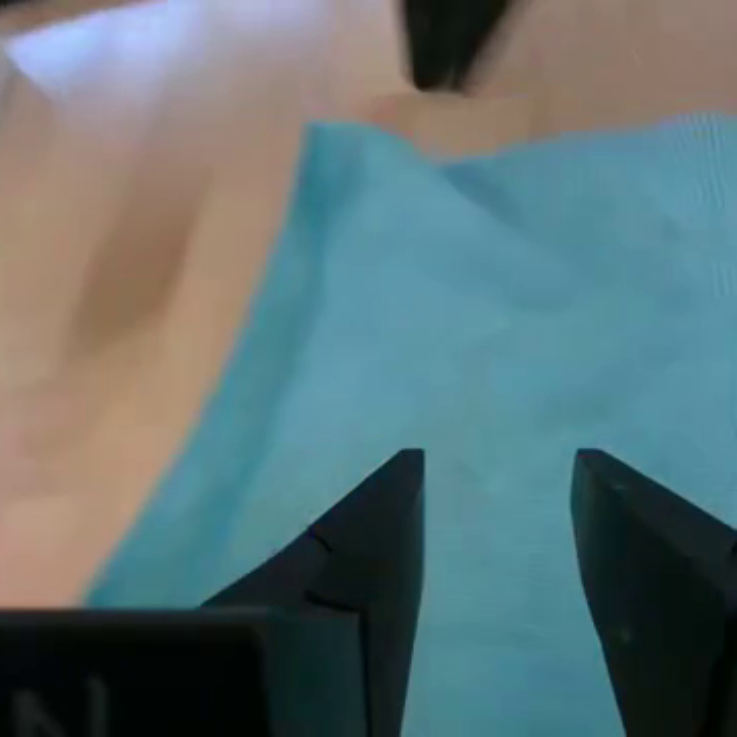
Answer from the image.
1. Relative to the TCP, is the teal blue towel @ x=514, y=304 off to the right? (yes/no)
yes
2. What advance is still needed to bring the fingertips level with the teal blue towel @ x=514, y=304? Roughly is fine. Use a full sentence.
Along the tool axis, the teal blue towel @ x=514, y=304 sits beyond the tool tip by 10 centimeters.
